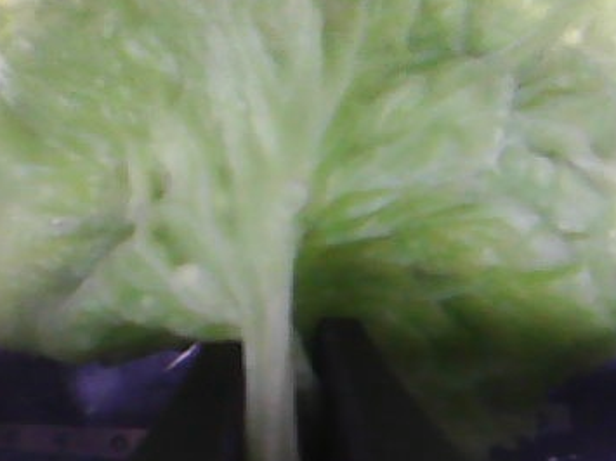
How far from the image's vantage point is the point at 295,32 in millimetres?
103

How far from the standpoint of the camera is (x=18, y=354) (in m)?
0.123

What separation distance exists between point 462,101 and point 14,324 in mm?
65

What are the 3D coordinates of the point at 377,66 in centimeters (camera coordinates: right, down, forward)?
(0.9, -2.0, 10.6)

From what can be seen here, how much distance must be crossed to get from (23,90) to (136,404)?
0.157 feet

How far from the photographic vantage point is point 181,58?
0.103 metres

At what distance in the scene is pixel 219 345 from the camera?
0.107 meters

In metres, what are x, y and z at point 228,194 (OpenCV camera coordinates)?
(-0.010, -0.004, 0.104)

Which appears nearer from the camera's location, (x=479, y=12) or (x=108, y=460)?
(x=479, y=12)

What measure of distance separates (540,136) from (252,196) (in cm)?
3.7

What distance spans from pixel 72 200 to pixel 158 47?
0.022m

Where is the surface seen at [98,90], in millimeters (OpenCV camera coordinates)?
(-26, -17, 104)

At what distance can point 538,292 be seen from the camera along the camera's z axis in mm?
111

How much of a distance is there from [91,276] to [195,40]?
0.108ft

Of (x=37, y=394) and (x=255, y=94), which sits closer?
(x=255, y=94)

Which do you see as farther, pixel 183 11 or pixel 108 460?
pixel 108 460

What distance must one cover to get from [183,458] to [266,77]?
45 millimetres

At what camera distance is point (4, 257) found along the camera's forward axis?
0.111 m

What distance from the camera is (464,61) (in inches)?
4.17

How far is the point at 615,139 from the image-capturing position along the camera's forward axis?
0.108 m

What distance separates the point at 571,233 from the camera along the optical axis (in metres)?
0.110
